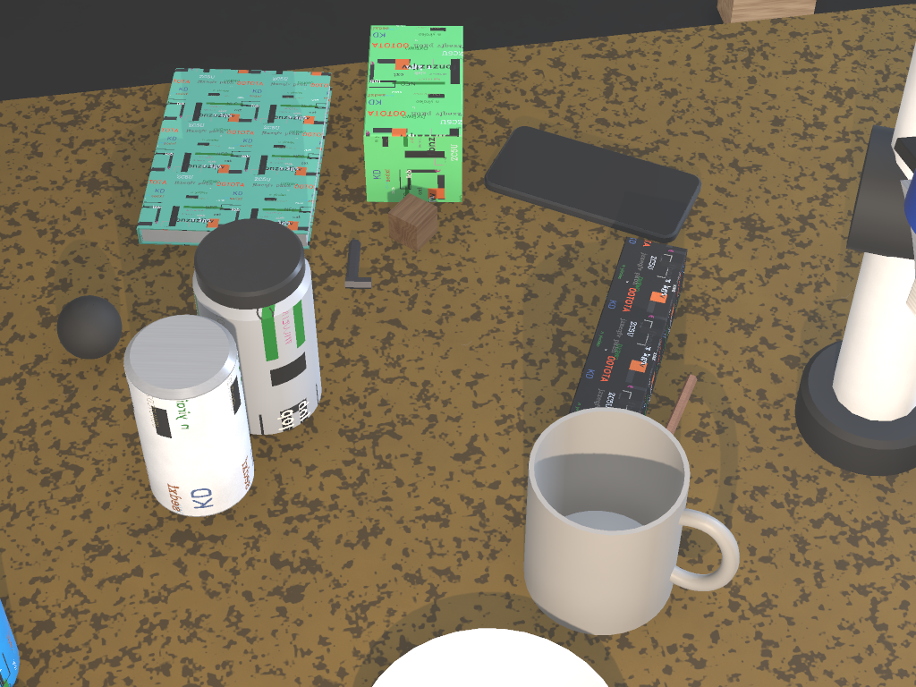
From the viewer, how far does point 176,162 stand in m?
1.277

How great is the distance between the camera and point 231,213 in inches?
48.86

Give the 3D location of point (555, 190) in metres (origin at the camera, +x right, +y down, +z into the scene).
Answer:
(0.072, -0.112, 1.268)

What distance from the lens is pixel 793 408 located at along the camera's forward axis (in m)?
1.141

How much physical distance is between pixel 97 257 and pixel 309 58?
5.358ft

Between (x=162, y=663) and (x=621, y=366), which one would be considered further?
(x=621, y=366)

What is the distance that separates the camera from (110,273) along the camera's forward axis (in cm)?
122.3

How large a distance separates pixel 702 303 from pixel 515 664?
32.6 cm

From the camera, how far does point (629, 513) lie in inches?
42.28

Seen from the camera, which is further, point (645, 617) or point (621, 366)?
point (621, 366)

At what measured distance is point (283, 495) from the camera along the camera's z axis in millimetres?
1094

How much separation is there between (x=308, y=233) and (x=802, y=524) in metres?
0.410

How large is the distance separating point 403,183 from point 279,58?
161.8 centimetres

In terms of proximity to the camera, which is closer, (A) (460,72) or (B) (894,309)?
(B) (894,309)

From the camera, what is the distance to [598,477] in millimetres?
1055

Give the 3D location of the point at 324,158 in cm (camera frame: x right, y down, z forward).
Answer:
(-10.0, -13.9, 130.3)

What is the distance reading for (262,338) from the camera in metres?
1.050
